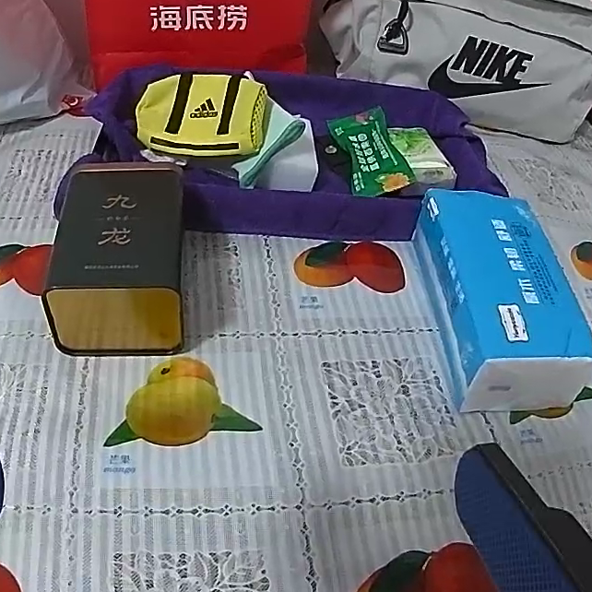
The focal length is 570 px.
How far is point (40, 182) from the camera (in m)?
0.469
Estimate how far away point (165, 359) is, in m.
0.349
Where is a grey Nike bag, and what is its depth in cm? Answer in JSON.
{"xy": [470, 54], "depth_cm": 52.5}
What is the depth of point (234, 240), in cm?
42.6
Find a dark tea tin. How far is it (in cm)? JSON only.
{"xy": [117, 271], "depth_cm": 31.2}
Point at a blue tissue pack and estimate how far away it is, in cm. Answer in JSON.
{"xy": [503, 294], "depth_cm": 31.8}
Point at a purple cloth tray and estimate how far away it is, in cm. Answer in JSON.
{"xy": [295, 216], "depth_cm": 41.8}
